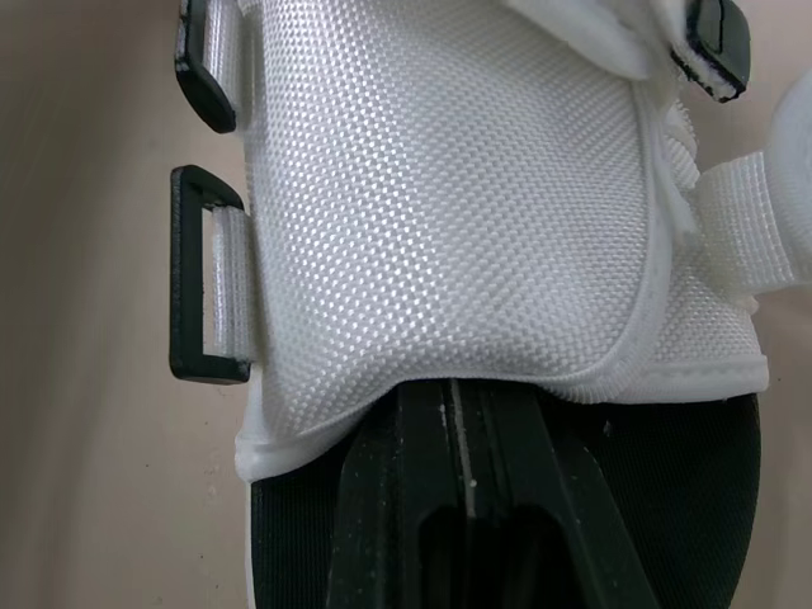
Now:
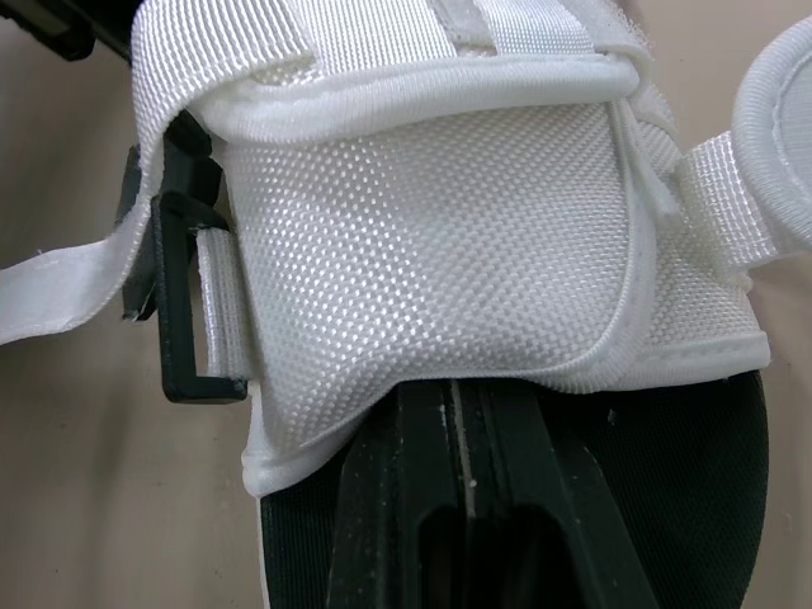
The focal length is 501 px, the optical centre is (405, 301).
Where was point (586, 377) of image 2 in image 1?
[589, 389]
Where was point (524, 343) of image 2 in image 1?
[534, 350]
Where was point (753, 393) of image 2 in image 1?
[748, 416]
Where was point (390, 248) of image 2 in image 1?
[408, 242]
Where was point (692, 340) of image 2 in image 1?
[697, 360]
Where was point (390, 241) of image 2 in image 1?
[409, 236]
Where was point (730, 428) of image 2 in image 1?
[724, 448]
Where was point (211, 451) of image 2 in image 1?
[202, 434]
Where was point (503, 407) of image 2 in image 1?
on the gripper
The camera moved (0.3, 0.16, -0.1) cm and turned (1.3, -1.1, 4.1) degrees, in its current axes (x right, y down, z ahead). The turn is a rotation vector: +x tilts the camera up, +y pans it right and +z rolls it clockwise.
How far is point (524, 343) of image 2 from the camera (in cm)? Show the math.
Same point in image 1: (534, 350)
Lens distortion: small
Corrected for the turn = (534, 350) rotated by (-1.3, 1.1, -4.1) degrees = (548, 352)
Shift in x = 548 − 524 = 24 px
Pixels from centre = 548 − 405 = 143 px
Depth = (focal length × move right − pixels from centre × move ahead) ÷ shift = (501 × 0.3 − 143 × (-0.1)) ÷ 24 = (150.3 − (-14.3)) ÷ 24 = 164.6 ÷ 24 = 6.9 cm
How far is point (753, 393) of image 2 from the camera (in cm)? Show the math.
Same point in image 1: (748, 416)
Lens distortion: small
Corrected for the turn = (748, 416) rotated by (-1.3, 1.1, -4.1) degrees = (772, 404)
Shift in x = 772 − 753 = 19 px
Pixels from centre = 772 − 405 = 367 px
Depth = (focal length × move right − pixels from centre × move ahead) ÷ shift = (501 × 0.3 − 367 × (-0.1)) ÷ 19 = (150.3 − (-36.7)) ÷ 19 = 187 ÷ 19 = 9.8 cm
